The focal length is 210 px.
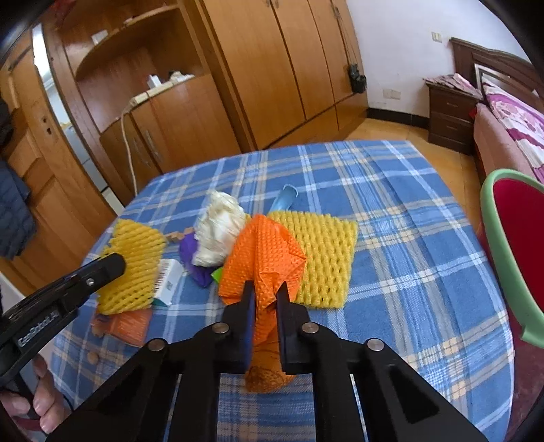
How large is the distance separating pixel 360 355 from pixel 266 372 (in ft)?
0.22

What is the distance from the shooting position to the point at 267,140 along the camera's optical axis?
88.1cm

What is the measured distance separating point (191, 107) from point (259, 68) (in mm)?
339

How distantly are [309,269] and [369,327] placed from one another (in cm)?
6.5

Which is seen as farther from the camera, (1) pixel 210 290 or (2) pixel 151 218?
(2) pixel 151 218

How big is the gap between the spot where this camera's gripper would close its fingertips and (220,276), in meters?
0.04

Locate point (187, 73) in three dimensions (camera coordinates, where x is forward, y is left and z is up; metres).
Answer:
(0.667, 0.347, 0.691)

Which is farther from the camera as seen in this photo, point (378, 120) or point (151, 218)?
point (378, 120)

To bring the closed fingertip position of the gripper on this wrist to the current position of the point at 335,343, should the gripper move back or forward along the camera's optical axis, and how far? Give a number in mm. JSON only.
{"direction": "back", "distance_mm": 63}

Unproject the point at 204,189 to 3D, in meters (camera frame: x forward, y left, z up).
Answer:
(0.331, 0.104, 0.071)

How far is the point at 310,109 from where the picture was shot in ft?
3.33

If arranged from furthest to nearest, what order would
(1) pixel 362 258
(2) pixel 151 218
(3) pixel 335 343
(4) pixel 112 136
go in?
(4) pixel 112 136, (2) pixel 151 218, (1) pixel 362 258, (3) pixel 335 343

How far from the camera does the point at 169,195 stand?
357 millimetres

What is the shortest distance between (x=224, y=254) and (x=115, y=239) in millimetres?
92

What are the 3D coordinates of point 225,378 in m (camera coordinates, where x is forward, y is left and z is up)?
(0.127, 0.031, -0.109)

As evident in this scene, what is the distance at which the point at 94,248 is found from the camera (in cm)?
29.3

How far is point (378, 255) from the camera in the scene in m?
0.17

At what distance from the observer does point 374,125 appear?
1.59 metres

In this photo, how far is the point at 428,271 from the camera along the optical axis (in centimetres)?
13.9

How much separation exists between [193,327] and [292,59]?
1.14 metres

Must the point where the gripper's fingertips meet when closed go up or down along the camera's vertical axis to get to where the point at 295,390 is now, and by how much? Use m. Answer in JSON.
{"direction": "down", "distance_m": 0.070}

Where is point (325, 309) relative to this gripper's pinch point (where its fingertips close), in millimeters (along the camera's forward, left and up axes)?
(21, -44, -22)

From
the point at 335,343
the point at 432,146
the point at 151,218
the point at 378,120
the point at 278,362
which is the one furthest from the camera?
the point at 378,120

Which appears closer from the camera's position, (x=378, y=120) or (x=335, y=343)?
(x=335, y=343)

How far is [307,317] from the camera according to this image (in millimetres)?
88

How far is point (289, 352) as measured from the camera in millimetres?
68

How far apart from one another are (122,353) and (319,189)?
0.30 metres
